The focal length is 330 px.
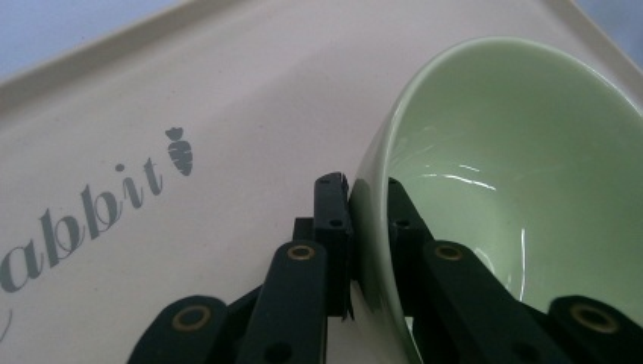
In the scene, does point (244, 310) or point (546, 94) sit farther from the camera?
point (546, 94)

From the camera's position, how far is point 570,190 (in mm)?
121

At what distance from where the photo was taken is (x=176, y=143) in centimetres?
12.9

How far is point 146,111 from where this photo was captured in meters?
0.129

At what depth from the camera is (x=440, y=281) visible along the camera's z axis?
0.201ft

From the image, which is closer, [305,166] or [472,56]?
[472,56]

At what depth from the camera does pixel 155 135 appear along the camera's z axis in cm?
12.7

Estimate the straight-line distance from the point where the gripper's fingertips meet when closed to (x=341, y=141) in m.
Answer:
0.044

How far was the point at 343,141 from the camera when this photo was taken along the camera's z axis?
150 millimetres

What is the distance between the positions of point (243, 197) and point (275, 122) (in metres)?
0.037

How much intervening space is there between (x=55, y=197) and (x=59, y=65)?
0.047 metres

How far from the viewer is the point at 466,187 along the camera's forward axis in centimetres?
14.5

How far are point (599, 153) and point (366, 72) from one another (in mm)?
101

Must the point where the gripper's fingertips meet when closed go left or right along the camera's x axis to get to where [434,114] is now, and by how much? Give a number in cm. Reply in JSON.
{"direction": "right", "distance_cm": 2.8}

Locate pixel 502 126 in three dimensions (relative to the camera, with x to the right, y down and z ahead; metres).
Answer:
(0.064, -0.020, 0.116)

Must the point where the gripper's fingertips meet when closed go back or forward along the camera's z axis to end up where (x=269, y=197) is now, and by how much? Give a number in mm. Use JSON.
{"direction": "forward", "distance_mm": 19}

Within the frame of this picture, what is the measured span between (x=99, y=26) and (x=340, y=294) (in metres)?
0.146

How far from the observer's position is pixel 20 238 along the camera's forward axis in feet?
0.347

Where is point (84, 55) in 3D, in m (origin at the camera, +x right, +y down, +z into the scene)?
(-0.087, -0.047, 0.120)

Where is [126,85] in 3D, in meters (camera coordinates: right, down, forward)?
(-0.077, -0.038, 0.129)

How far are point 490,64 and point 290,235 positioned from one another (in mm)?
89

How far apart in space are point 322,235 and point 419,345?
3.1cm

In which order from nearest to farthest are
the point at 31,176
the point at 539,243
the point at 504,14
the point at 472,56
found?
1. the point at 472,56
2. the point at 31,176
3. the point at 539,243
4. the point at 504,14

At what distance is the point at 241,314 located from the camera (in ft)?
0.216

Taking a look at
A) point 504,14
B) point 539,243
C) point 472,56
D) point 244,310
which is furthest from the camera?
point 504,14

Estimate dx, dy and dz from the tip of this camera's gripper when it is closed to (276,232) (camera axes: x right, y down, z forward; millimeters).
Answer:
(-27, 12, 16)

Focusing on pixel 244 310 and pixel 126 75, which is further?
pixel 126 75
